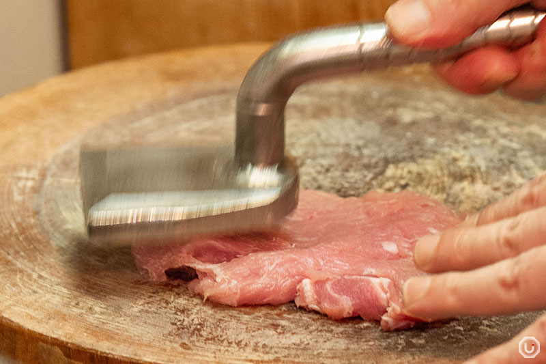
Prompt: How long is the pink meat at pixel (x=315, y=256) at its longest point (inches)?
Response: 5.2

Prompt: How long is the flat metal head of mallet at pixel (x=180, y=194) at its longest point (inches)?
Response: 3.5

